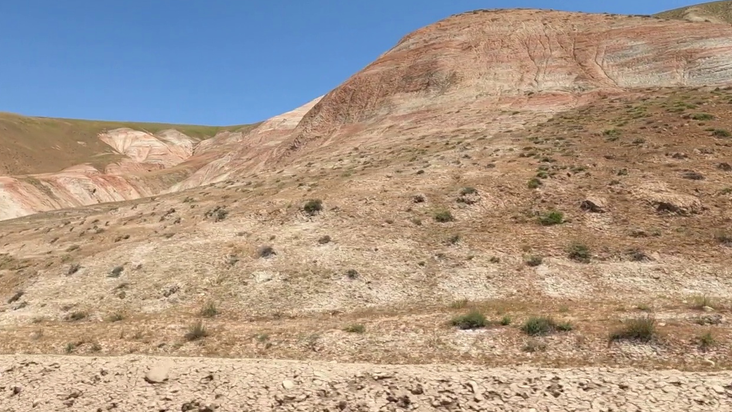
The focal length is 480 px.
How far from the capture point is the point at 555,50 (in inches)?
1849

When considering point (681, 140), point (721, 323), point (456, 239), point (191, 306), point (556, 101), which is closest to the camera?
point (721, 323)

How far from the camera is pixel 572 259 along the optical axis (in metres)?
17.3

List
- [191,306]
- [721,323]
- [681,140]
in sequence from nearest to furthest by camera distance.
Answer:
[721,323] → [191,306] → [681,140]

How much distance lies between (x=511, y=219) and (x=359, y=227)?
6.63 m

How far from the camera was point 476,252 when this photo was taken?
18.5 m

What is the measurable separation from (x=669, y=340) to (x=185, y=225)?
70.6 feet

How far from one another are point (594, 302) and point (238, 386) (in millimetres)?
10613

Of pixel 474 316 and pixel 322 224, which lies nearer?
pixel 474 316

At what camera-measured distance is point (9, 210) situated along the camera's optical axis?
5737cm

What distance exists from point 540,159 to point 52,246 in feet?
92.0

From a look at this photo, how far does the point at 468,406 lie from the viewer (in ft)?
28.5

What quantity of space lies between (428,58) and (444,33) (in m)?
5.97

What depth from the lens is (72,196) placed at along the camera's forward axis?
68.1 meters

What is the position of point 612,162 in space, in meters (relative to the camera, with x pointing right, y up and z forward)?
(12.58, 2.21, 24.37)

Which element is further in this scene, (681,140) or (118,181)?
(118,181)

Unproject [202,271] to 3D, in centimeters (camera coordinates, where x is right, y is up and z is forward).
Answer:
(-645, -256, 1884)

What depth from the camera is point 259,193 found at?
29.0 m

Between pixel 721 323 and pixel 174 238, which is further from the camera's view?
pixel 174 238

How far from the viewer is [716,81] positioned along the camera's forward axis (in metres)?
35.3

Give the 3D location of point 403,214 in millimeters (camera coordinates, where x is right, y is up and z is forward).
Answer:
(1735, -381, 22232)

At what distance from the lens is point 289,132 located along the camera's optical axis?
69.1 metres

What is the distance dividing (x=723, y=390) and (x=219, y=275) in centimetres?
1570
